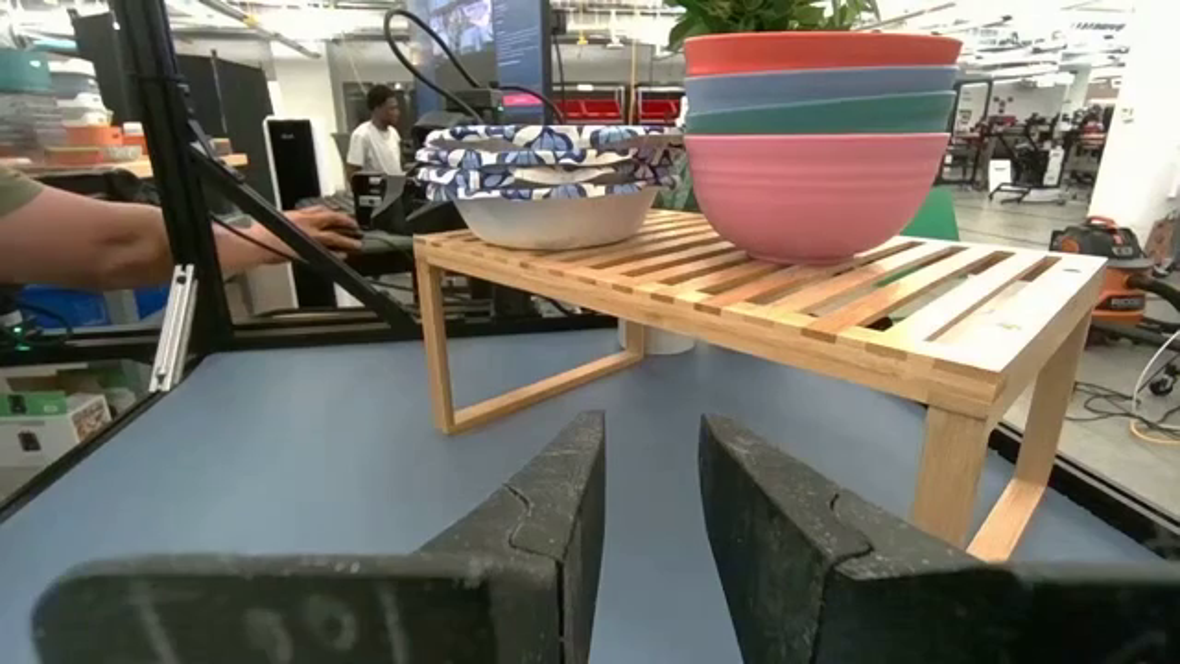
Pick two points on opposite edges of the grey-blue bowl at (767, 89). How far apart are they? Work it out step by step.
Physical size ≈ 13.3 cm
Edges: (688, 95), (955, 73)
Size in pixels = √((955 - 688)² + (95 - 73)²) = 268 px
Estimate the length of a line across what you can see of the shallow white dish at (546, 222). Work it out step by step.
Physical size ≈ 12.1 cm
Edges: (470, 227), (643, 215)
Size in pixels = √((643 - 470)² + (227 - 215)²) = 173 px
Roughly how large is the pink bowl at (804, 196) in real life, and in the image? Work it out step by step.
Physical size ≈ 12.0 cm
Edges: (700, 199), (923, 197)
Size in pixels = √((923 - 700)² + (199 - 197)²) = 223 px
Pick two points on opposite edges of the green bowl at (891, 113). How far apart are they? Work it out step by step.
Physical size ≈ 13.5 cm
Edges: (686, 120), (950, 111)
Size in pixels = √((950 - 686)² + (120 - 111)²) = 264 px
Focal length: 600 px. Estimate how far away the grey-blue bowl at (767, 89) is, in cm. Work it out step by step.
Depth = focal length × physical size / size in pixels = 600 × 13.3 / 268 = 29.8 cm
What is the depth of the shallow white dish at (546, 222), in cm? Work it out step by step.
Depth = focal length × physical size / size in pixels = 600 × 12.1 / 173 = 42.0 cm
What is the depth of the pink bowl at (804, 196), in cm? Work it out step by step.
Depth = focal length × physical size / size in pixels = 600 × 12.0 / 223 = 32.3 cm
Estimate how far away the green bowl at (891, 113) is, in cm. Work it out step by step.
Depth = focal length × physical size / size in pixels = 600 × 13.5 / 264 = 30.7 cm
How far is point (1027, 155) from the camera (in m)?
4.119
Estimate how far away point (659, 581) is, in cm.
35.4
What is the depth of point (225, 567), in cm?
3.5
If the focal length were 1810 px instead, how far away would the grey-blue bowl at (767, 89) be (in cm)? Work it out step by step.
Depth = focal length × physical size / size in pixels = 1810 × 13.3 / 268 = 89.8 cm
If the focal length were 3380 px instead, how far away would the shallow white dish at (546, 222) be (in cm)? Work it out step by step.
Depth = focal length × physical size / size in pixels = 3380 × 12.1 / 173 = 236.4 cm
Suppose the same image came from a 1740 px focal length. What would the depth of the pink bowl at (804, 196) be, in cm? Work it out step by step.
Depth = focal length × physical size / size in pixels = 1740 × 12.0 / 223 = 93.6 cm
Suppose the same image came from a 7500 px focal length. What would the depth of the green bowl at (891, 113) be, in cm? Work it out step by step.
Depth = focal length × physical size / size in pixels = 7500 × 13.5 / 264 = 383.5 cm
